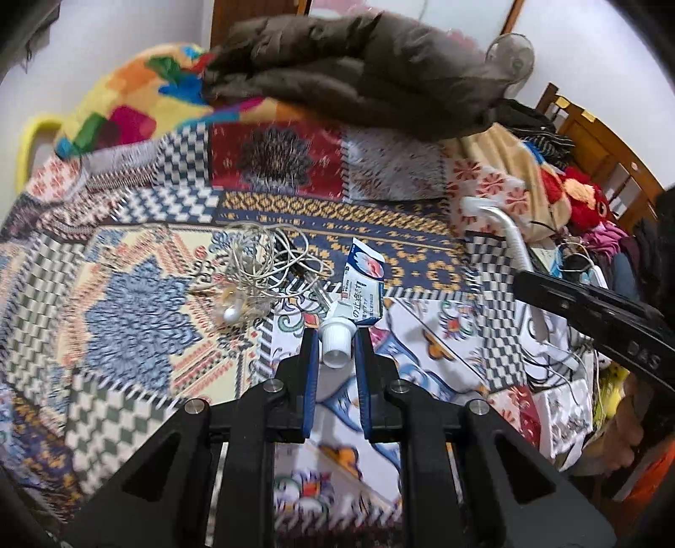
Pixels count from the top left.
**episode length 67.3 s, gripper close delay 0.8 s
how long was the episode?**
67.3 s

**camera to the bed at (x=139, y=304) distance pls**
18.4 centimetres

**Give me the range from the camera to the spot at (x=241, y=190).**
28.0 centimetres

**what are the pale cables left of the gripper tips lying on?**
They are lying on a multicoloured patchwork-pattern cover.

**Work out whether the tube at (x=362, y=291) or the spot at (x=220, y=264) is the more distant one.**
the spot at (x=220, y=264)

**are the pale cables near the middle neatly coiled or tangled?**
tangled, loose bunch

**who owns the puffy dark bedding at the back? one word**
Unknown

